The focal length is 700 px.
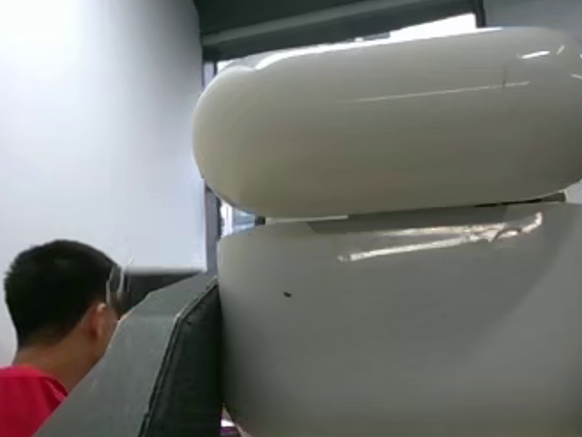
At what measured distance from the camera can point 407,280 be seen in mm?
87

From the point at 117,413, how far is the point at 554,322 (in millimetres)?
51

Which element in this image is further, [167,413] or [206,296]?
[206,296]

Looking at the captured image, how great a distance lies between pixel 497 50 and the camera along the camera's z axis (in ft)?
0.269

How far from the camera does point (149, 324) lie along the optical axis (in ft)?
0.280

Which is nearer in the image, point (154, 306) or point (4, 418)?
point (154, 306)

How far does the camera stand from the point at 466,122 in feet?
0.264

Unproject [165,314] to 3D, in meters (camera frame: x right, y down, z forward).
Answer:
(-0.016, 0.012, 0.088)

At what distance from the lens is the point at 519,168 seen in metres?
0.082

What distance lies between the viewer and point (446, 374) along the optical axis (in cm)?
8.4

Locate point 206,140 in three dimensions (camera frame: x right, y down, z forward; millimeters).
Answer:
(-11, -10, 88)

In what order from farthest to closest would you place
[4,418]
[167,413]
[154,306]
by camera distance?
[4,418], [154,306], [167,413]

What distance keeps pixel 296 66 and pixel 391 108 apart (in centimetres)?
1.3

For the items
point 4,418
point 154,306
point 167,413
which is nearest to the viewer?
point 167,413

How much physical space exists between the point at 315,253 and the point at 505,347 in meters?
0.026

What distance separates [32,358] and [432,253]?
3.613ft

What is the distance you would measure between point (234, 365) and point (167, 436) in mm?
25

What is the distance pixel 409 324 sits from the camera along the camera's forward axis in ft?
0.283

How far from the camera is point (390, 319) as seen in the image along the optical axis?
8.7 cm

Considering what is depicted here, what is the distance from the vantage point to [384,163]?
3.27 inches

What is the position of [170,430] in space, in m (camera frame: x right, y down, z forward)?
(-0.012, 0.021, 0.070)
